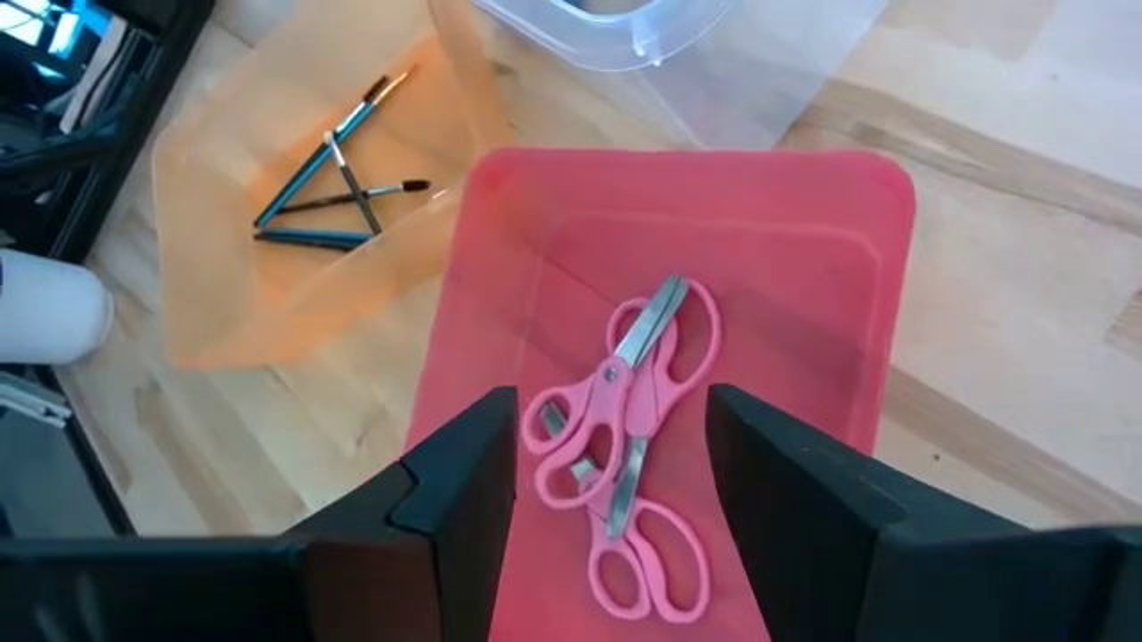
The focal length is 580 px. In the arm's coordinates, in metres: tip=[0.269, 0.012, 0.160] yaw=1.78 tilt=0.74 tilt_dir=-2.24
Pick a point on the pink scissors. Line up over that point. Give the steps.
Pink scissors: at (625, 428)
Where the gripper would land: (790, 422)
Error right in the picture ≈ -0.074 m
Error up in the picture ≈ -0.003 m
Picture right, in the arm's axes = (cos(yaw), sin(yaw)) = (cos(1.78), sin(1.78)) = (-0.208, 0.978)
Picture up, in the arm's axes = (-sin(yaw), cos(yaw)) = (-0.978, -0.208)
Move = error right × picture right + error up × picture up = -0.074 × (-0.208, 0.978) + (-0.003) × (-0.978, -0.208) = (0.018, -0.072) m
New position = tip + move = (0.269, 0.012) + (0.018, -0.072) = (0.287, -0.060) m
Length of the move = √(0.018² + (-0.072)²) = 0.074 m
Already lined up (within 0.02 m)? 0.074 ≥ 0.02, so no
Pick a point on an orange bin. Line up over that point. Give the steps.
Orange bin: at (232, 305)
Where the gripper would land: (790, 422)
Error right in the picture ≈ -0.362 m
Error up in the picture ≈ 0.081 m
Picture right, in the arm's axes = (cos(yaw), sin(yaw)) = (cos(1.78), sin(1.78)) = (-0.208, 0.978)
Picture up, in the arm's axes = (-sin(yaw), cos(yaw)) = (-0.978, -0.208)
Move = error right × picture right + error up × picture up = -0.362 × (-0.208, 0.978) + 0.081 × (-0.978, -0.208) = (-0.004, -0.371) m
New position = tip + move = (0.269, 0.012) + (-0.004, -0.371) = (0.265, -0.359) m
Length of the move = √((-0.004)² + (-0.371)²) = 0.371 m
Already lined up (within 0.02 m)? 0.371 ≥ 0.02, so no
